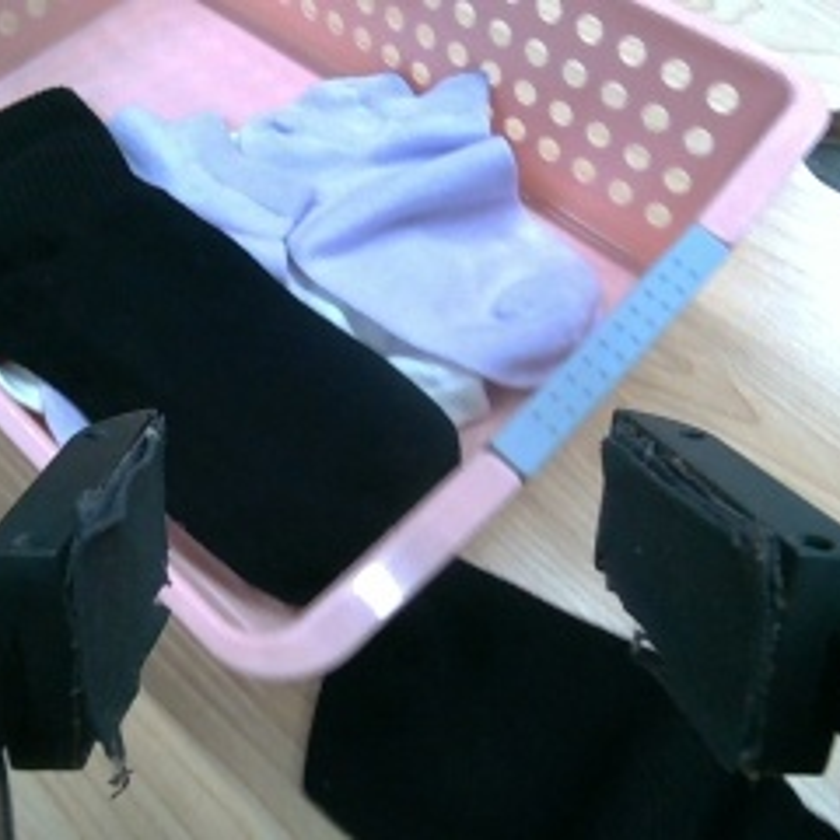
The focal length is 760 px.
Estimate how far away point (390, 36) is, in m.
0.287
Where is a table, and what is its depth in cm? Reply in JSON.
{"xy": [239, 754], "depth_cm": 20.7}
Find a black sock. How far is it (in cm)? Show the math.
Pixel: (208, 369)
Edges: (92, 415), (236, 248)
Apparent size = sqrt((236 - 92)**2 + (415 - 248)**2) = 221 px
Physical size ~ 7.1 cm
Distance = focal length * physical size / apparent size = 760 * 7.1 / 221 = 24.4 cm
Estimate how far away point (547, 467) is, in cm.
24.0
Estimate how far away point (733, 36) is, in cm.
20.6
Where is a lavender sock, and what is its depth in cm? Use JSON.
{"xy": [418, 225], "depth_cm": 26.3}
